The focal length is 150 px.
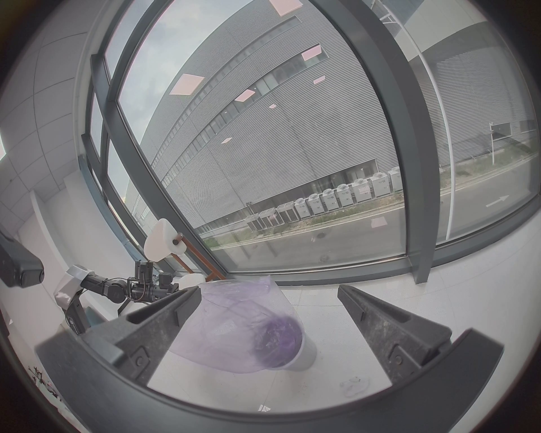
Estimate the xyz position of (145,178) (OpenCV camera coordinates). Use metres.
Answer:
(-0.949, -0.294, 0.894)

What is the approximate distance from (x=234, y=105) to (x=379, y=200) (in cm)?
72.1

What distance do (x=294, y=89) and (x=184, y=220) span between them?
1.129 m

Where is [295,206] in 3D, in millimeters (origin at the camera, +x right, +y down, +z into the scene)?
(120, -47, 682)

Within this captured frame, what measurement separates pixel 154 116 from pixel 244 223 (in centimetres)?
90.6

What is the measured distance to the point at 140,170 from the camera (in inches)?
34.00

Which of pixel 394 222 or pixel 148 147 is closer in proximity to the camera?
pixel 394 222

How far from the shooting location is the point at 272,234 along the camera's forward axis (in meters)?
0.830

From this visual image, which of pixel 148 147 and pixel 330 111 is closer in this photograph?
pixel 330 111

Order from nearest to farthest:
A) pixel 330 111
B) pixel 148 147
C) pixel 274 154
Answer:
pixel 330 111, pixel 274 154, pixel 148 147

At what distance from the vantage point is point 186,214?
3.486ft

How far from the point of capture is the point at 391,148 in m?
0.402

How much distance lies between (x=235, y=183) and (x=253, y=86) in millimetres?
455

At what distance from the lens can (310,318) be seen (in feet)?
2.186

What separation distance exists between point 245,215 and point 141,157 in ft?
3.199

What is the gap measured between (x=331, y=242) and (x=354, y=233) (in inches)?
4.96

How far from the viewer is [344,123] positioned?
1.402ft

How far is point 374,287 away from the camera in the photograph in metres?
0.612

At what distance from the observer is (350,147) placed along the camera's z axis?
0.463 m

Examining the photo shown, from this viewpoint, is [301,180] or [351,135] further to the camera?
[301,180]

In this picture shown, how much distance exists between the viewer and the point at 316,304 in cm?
72.8

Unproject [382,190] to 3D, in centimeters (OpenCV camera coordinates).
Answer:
(45.1, -10.6, 49.2)

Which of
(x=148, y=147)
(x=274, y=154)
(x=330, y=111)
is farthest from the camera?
(x=148, y=147)
